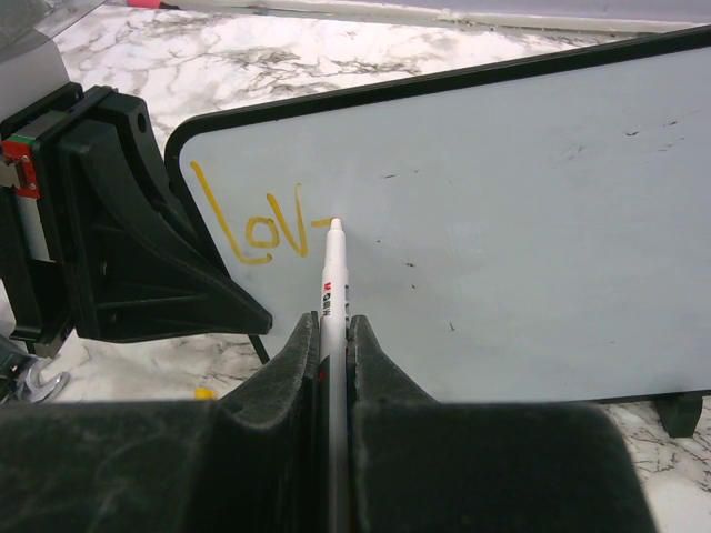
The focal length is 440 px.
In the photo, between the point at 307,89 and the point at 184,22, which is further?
the point at 184,22

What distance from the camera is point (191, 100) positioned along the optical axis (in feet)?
1.622

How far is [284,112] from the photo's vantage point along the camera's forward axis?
156mm

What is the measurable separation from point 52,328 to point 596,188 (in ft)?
0.755

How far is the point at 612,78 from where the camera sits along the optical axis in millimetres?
144

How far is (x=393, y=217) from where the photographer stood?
0.180 metres

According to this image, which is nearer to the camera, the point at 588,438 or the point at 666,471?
the point at 588,438

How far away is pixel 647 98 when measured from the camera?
148mm

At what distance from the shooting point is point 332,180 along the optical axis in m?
0.170

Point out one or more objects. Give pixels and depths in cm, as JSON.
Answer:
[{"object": "board", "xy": [501, 222], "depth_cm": 18.1}, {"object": "white marker", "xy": [334, 267], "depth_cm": 16.2}]

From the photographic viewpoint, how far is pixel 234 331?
0.722ft

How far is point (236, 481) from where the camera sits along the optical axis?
0.047 m

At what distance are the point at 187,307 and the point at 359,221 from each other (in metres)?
0.093

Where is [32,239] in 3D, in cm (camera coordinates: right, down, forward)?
(-12.0, -1.1, 15.8)

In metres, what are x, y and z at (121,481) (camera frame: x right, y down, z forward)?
(-0.017, 0.015, 0.031)

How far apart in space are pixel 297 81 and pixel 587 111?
39.1cm

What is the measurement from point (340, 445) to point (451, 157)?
11.1 cm

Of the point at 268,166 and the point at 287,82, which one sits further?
the point at 287,82
